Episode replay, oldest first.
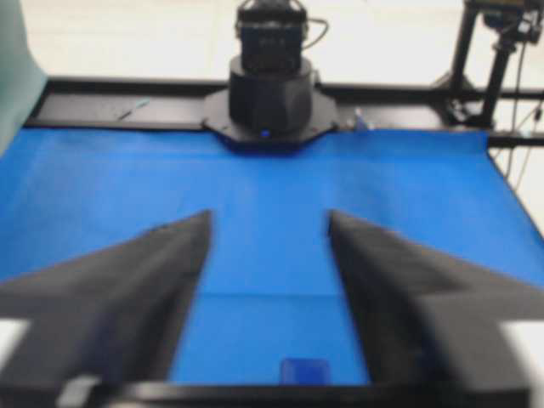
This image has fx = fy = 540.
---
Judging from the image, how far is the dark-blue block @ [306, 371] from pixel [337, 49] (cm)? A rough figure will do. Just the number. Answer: 246
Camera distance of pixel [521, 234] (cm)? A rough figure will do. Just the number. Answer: 61
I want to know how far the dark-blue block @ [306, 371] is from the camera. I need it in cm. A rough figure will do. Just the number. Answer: 39
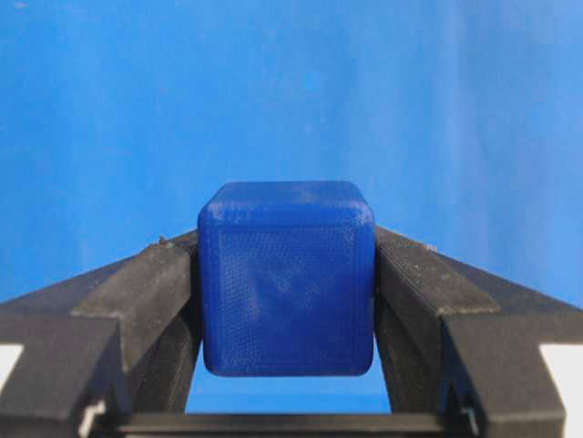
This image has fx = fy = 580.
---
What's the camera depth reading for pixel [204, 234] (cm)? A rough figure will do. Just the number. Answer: 13
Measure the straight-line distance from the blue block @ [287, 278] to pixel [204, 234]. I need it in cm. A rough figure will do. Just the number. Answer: 2
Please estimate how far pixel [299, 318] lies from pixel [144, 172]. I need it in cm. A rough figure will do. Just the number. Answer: 23
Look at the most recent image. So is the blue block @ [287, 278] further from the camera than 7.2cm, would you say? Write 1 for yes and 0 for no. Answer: 1
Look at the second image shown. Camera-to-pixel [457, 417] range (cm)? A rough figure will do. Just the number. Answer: 9
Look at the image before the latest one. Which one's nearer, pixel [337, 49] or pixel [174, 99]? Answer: pixel [174, 99]
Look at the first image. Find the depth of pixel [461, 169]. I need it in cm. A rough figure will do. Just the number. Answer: 72
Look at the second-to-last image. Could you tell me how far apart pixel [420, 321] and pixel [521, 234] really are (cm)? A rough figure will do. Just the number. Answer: 58
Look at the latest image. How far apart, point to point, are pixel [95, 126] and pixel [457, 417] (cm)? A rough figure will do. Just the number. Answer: 30
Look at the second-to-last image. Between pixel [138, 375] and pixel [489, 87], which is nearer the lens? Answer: pixel [138, 375]
